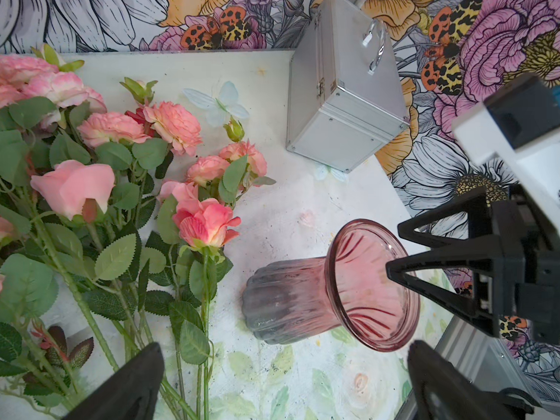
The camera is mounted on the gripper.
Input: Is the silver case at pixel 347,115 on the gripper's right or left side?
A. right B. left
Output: A. right
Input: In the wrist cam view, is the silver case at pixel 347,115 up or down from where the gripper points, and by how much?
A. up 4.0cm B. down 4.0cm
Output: A. up 4.0cm
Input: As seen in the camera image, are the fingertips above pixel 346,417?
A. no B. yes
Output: B. yes
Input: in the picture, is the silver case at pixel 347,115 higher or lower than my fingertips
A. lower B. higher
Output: B. higher
